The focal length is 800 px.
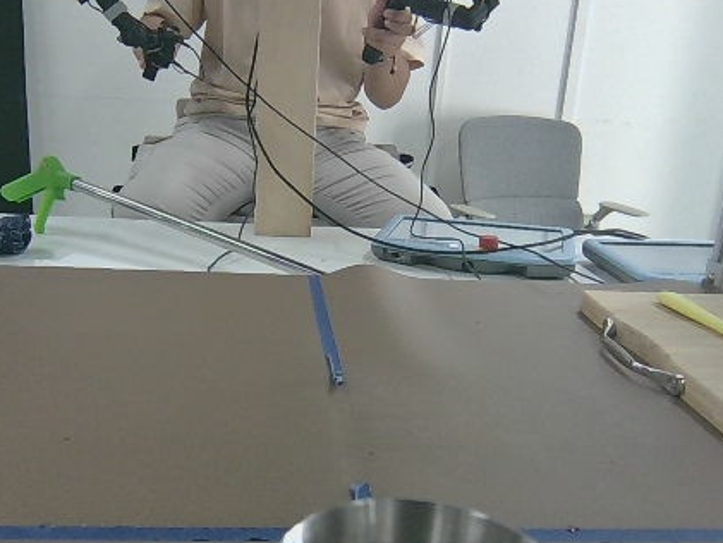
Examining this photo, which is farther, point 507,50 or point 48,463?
point 507,50

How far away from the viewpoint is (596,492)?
38.2 centimetres

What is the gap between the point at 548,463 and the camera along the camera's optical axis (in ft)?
1.336

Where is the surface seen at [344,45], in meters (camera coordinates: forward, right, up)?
(1.745, -0.038, 0.481)

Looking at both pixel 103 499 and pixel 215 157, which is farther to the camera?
pixel 215 157

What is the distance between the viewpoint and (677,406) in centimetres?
48.9

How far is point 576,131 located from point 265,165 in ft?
5.273

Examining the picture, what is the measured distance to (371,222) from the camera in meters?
1.593

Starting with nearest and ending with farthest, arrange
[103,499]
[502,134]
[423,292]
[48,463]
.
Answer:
[103,499]
[48,463]
[423,292]
[502,134]

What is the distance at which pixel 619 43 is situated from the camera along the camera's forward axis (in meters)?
2.685

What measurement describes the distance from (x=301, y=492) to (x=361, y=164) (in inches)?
51.91

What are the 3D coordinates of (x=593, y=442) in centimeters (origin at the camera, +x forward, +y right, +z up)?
(43.3, 12.5, -9.2)

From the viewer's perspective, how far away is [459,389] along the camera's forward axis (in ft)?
1.607

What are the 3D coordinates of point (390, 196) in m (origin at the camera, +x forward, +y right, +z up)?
(1.588, 0.057, 0.146)

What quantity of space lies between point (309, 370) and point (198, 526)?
0.183 m

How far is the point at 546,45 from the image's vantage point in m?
2.647

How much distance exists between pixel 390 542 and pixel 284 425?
28.3 centimetres

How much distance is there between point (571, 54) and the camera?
104.52 inches

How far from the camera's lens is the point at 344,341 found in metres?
0.560

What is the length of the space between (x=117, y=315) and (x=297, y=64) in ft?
2.528

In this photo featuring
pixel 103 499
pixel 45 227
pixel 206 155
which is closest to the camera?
pixel 103 499

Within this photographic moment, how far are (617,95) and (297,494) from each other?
2.618 m

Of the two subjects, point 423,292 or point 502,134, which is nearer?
point 423,292
